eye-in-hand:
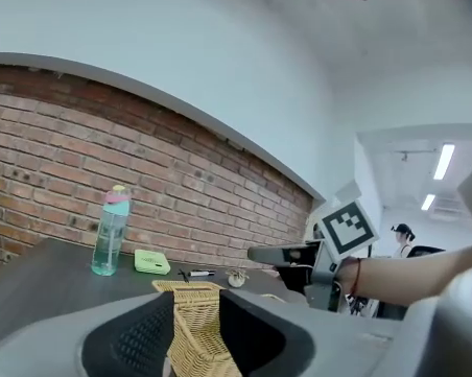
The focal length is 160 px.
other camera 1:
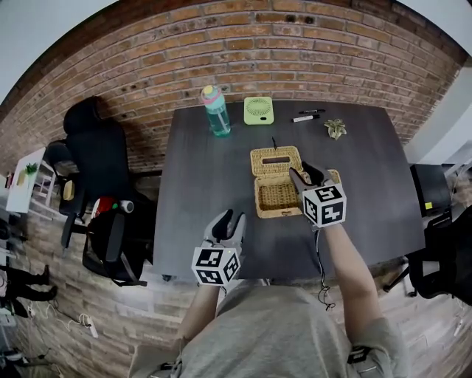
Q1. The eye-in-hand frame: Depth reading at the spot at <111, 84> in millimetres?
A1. approximately 472 mm

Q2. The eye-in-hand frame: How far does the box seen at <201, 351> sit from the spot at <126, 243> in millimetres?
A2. approximately 588 mm

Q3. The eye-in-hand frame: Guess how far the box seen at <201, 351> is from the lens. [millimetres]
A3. approximately 129 mm

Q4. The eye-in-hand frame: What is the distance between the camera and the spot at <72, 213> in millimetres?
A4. approximately 403 mm

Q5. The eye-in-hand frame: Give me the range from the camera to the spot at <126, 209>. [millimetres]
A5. approximately 388 mm

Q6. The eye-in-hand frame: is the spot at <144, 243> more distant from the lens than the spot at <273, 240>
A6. no

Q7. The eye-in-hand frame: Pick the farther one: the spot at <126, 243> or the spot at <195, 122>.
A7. the spot at <195, 122>

